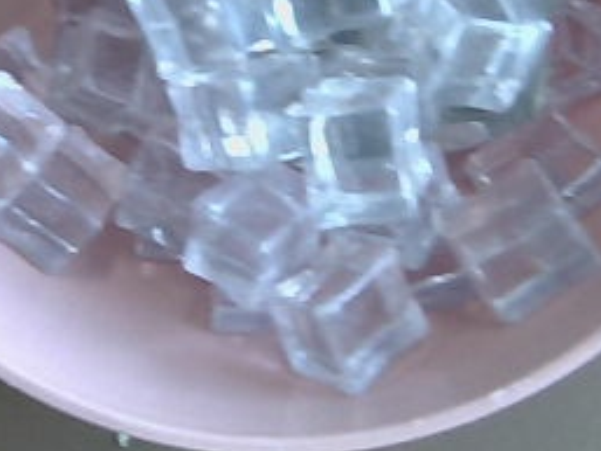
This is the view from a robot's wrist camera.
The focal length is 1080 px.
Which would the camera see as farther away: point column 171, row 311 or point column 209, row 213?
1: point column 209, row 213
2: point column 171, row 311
2
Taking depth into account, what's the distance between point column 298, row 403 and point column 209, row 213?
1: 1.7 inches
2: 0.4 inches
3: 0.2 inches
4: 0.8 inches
1
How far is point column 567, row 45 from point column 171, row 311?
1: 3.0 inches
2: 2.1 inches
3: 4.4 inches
3
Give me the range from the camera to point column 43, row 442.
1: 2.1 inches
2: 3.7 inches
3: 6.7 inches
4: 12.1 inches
4
